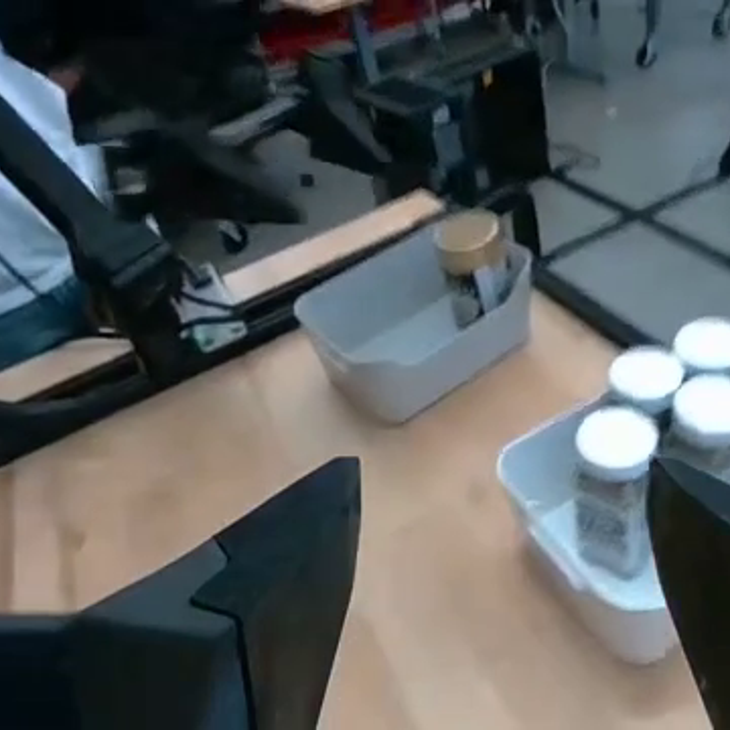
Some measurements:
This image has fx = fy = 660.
Query: Across and up/down, how far is the white tray at 621,607 from where the TCP is pointing?
Result: Right: 3.2 in / down: 7.0 in
Query: Hey, is the white-capped jar at 615,439 within 20 in of your fingertips right now?
Result: Yep
Query: Does the TCP fall short of the white tray at 621,607 after 20 in along its heading?
Result: Nope
